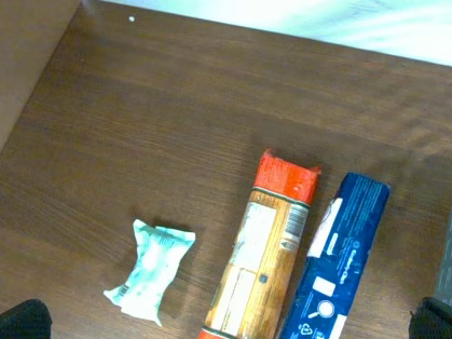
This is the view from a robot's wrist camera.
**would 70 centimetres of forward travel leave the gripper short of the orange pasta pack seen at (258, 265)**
No.

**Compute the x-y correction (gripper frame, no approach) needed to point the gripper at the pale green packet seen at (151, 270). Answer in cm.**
Left: 12 centimetres; down: 21 centimetres.

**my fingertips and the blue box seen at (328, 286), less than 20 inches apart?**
Yes.

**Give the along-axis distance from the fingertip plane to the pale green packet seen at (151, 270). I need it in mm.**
281 millimetres.

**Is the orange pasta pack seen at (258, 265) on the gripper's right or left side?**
Right.

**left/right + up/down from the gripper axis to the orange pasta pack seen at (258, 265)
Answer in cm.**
Right: 2 centimetres; down: 19 centimetres.

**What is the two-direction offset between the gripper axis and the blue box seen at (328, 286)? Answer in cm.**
Right: 9 centimetres; down: 18 centimetres.

